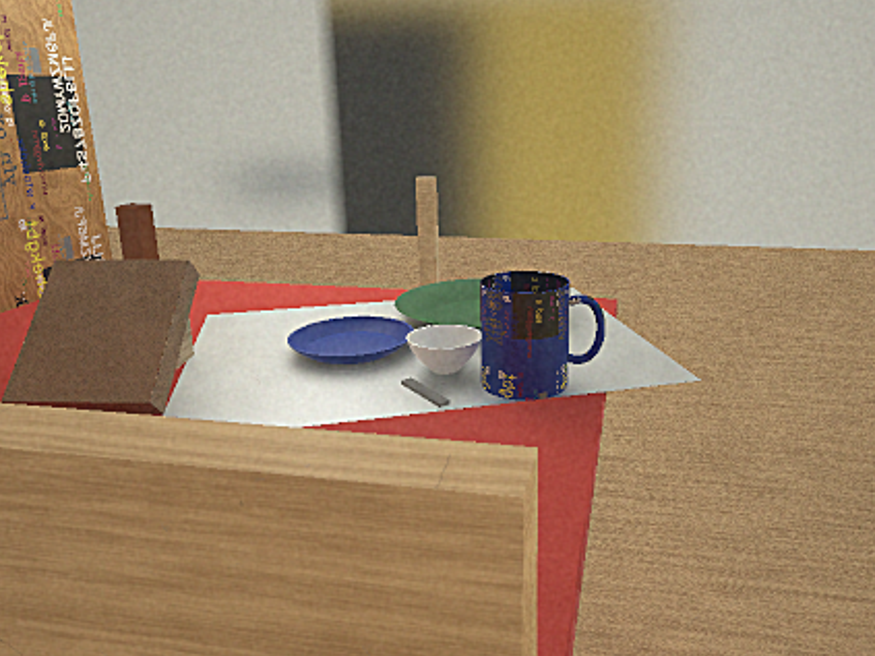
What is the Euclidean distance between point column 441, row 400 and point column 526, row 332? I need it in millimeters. 114 millimetres
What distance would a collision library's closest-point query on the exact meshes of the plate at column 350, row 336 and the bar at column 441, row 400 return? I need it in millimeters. 62 millimetres
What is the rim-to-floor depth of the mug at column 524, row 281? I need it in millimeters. 115 millimetres
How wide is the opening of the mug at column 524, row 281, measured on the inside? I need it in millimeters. 94 millimetres
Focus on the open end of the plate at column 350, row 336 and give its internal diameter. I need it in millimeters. 150 millimetres
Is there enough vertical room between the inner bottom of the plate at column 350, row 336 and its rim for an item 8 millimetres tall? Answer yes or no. Yes
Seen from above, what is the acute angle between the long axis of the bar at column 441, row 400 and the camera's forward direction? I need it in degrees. 32 degrees
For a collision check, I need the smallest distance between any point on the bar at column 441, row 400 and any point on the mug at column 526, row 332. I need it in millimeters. 49 millimetres
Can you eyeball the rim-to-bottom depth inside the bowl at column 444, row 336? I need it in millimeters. 32 millimetres
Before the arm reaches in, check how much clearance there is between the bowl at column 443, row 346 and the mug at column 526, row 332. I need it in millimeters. 9 millimetres
